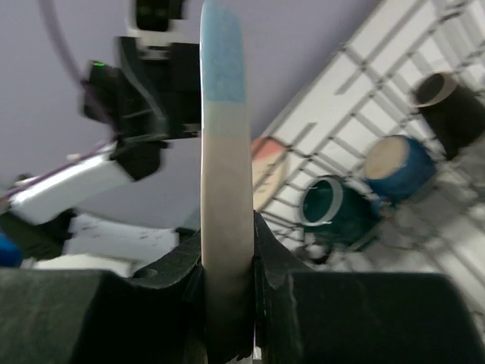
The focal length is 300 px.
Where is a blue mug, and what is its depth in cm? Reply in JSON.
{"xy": [399, 167], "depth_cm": 34.4}
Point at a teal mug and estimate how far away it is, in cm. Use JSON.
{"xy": [336, 214], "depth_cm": 36.2}
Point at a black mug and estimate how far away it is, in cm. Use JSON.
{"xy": [450, 108], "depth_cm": 32.6}
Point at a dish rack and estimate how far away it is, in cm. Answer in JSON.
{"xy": [356, 104], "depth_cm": 58.9}
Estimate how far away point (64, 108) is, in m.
0.687
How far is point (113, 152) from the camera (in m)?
0.428
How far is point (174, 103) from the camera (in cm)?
31.8
